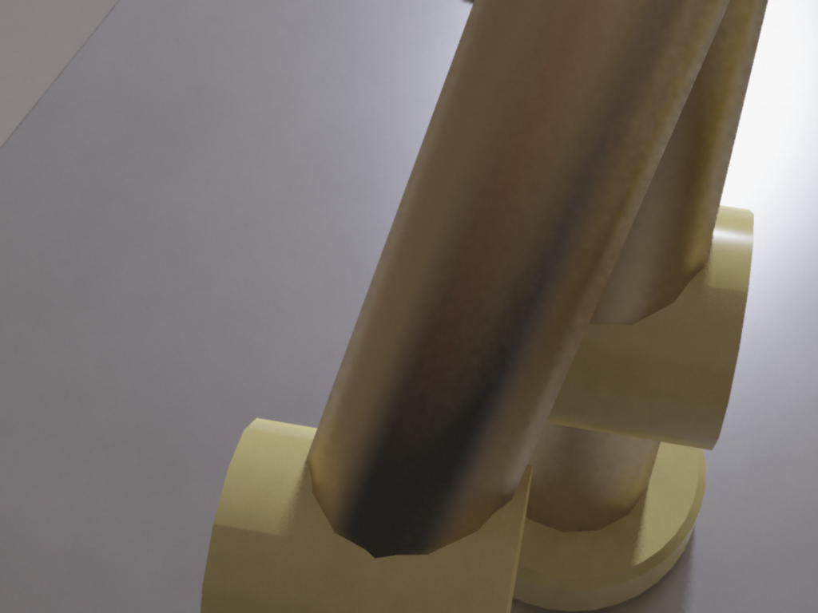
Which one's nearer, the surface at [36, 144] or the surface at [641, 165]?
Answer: surface at [641, 165]
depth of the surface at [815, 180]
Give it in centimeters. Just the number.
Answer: 88.4
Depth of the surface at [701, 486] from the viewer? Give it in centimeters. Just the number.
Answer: 76.3
